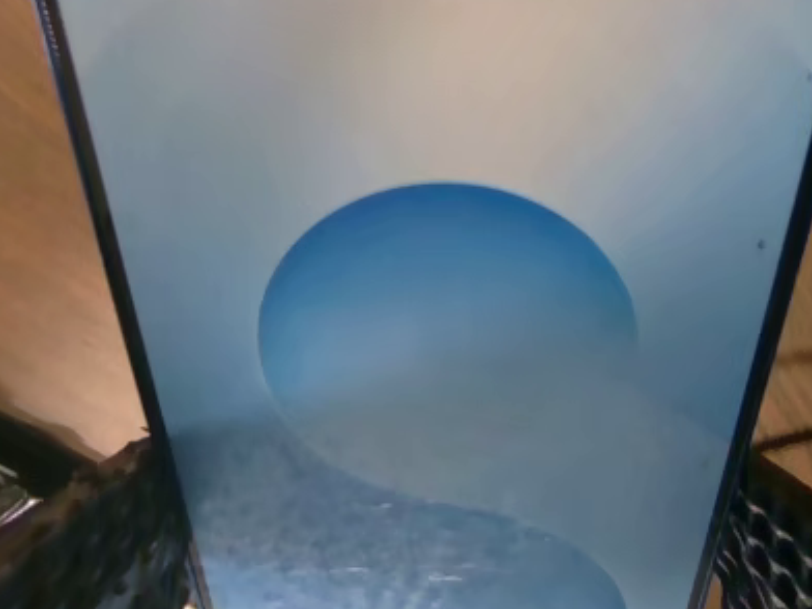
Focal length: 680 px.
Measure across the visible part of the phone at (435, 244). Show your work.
Real size ~ 7.7 cm
Edges: (100, 244), (802, 244)
Apparent size = 802 - 100 = 702 px
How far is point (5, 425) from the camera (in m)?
0.339
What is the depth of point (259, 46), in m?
0.065
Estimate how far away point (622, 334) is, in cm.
7.8
